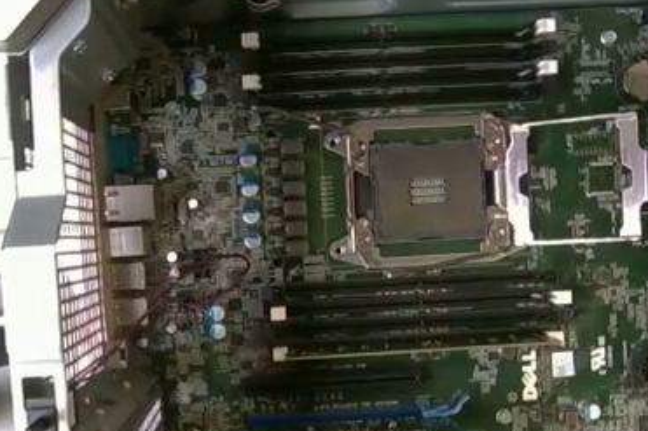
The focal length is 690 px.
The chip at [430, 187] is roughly six centimetres across.
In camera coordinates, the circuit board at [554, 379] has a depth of thirty-six centimetres.
